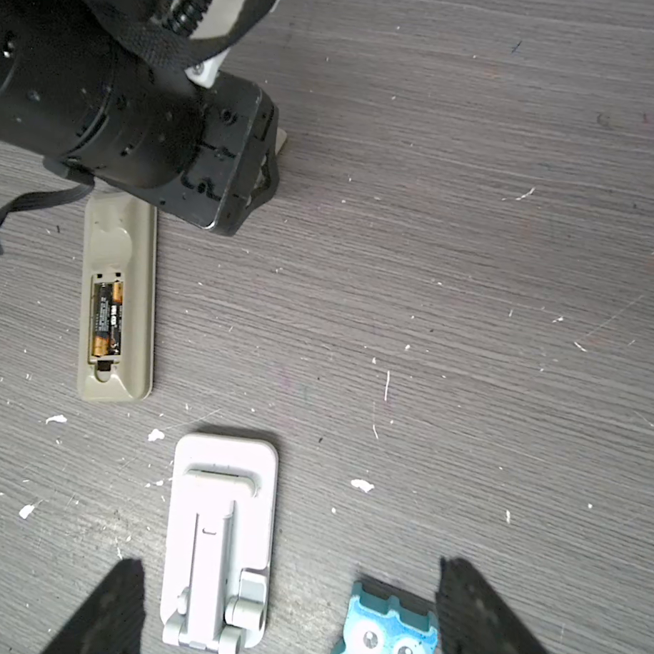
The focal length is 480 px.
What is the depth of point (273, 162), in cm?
28.7
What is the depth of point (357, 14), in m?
0.329
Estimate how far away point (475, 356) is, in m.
0.283
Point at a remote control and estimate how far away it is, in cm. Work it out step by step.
Pixel: (116, 383)
Edges: (81, 295), (154, 298)
Size in the image = sqrt((154 - 81)^2 + (298 - 295)^2) = 73 px
True size: about 4.9 cm
Depth = focal length * true size / size in the image = 480 * 4.9 / 73 = 32.2 cm
